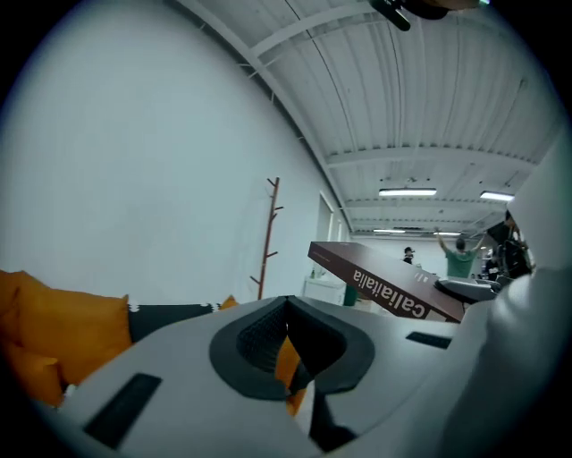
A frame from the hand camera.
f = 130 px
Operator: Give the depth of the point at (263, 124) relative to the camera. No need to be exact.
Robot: 115 cm
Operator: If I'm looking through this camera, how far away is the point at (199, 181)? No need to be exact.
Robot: 72 cm
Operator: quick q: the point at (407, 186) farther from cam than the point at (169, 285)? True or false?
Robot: true
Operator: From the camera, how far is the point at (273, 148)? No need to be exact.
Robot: 131 cm
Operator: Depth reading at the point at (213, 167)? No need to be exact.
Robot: 79 cm
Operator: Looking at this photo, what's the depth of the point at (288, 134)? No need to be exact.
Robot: 154 cm
